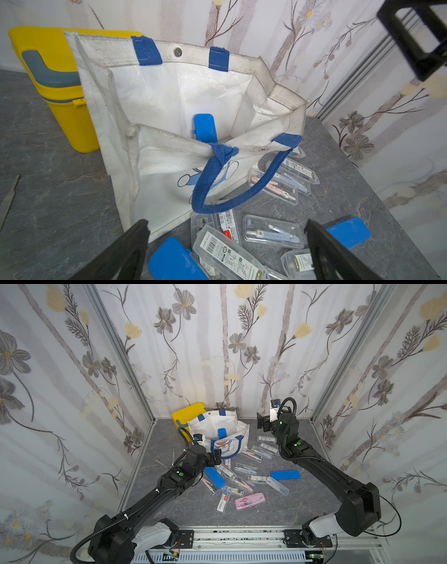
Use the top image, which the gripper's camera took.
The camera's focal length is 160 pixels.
If we only count the gripper's forward direction, how far is the solid blue plastic compass case at 203,128 from the fingertips?
=> 246 millimetres
Left or right: which way must the jaws travel to line up with the solid blue plastic compass case at 203,128?
=> left
